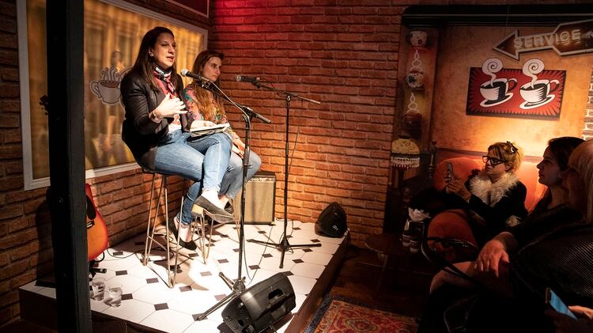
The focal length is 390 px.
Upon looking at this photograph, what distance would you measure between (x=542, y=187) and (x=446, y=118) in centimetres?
110

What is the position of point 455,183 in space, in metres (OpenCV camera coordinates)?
(1.54, 0.16, 3.82)

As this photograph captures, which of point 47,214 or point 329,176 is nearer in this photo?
point 47,214

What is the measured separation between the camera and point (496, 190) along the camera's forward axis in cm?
345

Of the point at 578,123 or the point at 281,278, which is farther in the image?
the point at 578,123

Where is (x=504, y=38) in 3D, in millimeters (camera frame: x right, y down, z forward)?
(2020, -1247, 3844)

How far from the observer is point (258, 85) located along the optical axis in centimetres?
286

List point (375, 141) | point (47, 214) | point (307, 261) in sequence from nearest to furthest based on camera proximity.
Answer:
1. point (47, 214)
2. point (307, 261)
3. point (375, 141)

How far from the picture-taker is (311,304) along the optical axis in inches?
123

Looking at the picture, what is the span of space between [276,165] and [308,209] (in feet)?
2.17

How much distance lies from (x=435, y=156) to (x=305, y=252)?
1.69 metres

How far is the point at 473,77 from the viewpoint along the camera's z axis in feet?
13.0

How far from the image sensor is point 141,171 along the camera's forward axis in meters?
3.92

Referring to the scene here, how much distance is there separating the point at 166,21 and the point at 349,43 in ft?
6.30

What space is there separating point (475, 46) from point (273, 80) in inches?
86.5

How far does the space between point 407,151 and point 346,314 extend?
1907 millimetres

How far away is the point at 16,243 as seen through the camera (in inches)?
107

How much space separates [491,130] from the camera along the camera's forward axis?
397 centimetres

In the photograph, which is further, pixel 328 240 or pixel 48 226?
pixel 328 240

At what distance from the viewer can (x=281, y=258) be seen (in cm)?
365

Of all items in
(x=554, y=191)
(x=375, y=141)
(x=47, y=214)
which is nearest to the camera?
(x=554, y=191)

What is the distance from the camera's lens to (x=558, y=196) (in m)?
2.25

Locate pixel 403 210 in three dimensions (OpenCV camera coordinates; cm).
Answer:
(118, 49, 435)
